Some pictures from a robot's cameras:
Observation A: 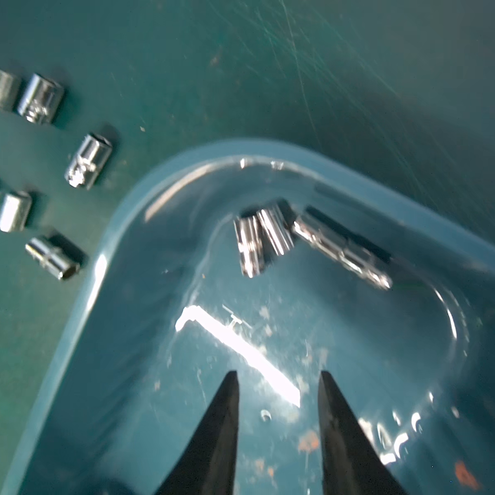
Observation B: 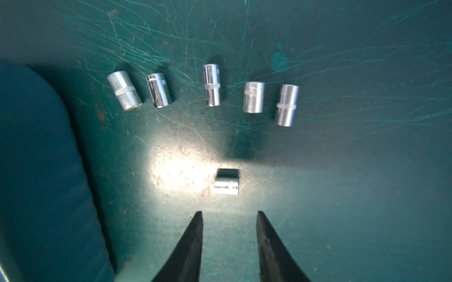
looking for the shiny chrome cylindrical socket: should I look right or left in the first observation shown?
left

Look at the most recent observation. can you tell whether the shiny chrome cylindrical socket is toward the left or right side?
left

